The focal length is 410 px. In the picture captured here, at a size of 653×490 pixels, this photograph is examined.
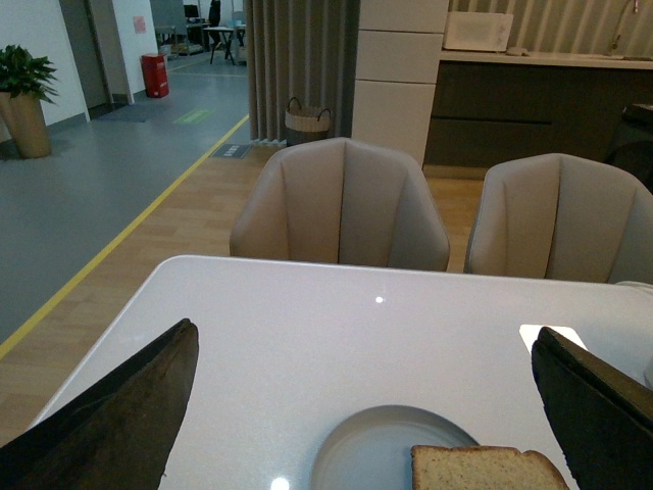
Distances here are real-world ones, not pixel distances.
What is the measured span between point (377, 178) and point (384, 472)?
59.6 centimetres

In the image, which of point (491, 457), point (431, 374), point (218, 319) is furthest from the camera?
point (218, 319)

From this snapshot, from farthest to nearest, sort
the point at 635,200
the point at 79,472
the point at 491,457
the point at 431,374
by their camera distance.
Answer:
1. the point at 635,200
2. the point at 431,374
3. the point at 491,457
4. the point at 79,472

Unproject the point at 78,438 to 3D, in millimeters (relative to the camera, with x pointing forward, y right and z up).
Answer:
(62, -38, -29)

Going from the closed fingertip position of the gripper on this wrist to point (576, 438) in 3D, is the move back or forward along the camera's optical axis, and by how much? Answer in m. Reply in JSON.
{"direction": "back", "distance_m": 0.019}

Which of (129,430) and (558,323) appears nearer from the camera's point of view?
(129,430)

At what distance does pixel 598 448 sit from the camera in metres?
0.078

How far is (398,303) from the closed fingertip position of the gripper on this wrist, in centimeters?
62.6

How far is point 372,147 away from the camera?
2.868 feet

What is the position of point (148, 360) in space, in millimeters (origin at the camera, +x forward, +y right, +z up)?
(80, -35, -22)

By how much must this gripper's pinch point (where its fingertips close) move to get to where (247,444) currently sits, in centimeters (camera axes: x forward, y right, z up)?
(35.4, -9.7, -19.7)

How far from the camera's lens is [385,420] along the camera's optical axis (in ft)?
1.529

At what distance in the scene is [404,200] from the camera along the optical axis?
33.99 inches

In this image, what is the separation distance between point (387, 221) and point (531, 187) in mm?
308

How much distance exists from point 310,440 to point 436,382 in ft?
0.611

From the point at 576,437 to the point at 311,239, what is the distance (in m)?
0.842

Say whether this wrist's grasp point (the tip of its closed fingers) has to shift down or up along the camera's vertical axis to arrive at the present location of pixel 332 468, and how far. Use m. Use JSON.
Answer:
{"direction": "down", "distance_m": 0.204}

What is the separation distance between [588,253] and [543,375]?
0.919 metres

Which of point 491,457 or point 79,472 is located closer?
point 79,472

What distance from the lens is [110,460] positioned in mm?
67

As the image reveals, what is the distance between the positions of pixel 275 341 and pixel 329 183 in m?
0.403

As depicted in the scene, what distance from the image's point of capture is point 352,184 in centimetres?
88.5

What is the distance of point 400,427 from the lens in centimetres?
46.5

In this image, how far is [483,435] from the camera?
18.20 inches

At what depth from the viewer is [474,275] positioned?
80.7 cm

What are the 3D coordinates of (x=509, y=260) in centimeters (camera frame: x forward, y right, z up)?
(87.4, 39.5, -2.2)
